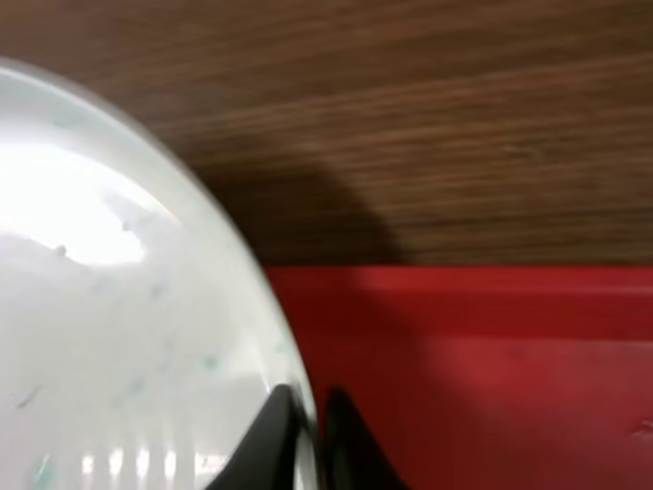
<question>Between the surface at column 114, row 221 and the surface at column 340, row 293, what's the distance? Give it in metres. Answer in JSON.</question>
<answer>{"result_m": 0.056}</answer>
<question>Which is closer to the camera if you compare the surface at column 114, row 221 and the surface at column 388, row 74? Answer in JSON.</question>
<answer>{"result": "surface at column 114, row 221"}</answer>
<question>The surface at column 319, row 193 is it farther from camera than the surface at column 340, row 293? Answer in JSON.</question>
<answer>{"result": true}</answer>
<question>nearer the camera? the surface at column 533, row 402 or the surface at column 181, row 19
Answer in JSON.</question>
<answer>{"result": "surface at column 533, row 402"}</answer>
